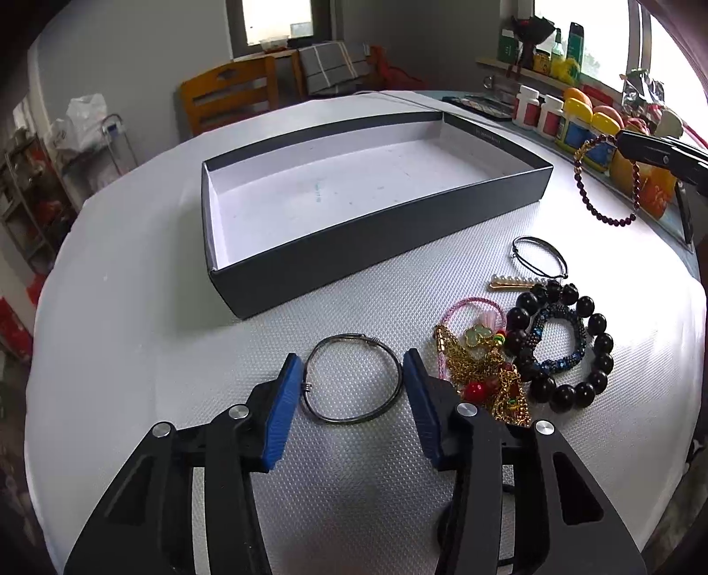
**How far is point (145,342) from where the picture was taken?
(A) 8.3 cm
(B) 13.8 cm**
B

**What's the camera's distance to point (421,245)?
(A) 29.4 cm
(B) 17.8 cm**
B

**Tell me the distance from the camera to point (286,368).
(A) 10.6 cm
(B) 20.6 cm
(C) 5.5 cm**
A

**From the camera, how far is point (402,103)?
(A) 45.3 cm
(B) 70.1 cm
(C) 29.2 cm
(D) 108.6 cm**
A

**Along the viewing direction, how far away is point (313,303)?
(A) 15.3 cm
(B) 32.6 cm**
A

**point (360,448) further from lens than point (166,362)
(A) Yes
(B) No**
B

**Say how far point (145,342) is from point (421,245).
(A) 11.3 cm
(B) 19.7 cm**
B

**Could you tell me how far apart point (166,362) and point (360,448) really are?
(A) 12.0 cm
(B) 7.6 cm
(C) 30.2 cm
(D) 19.0 cm**
A

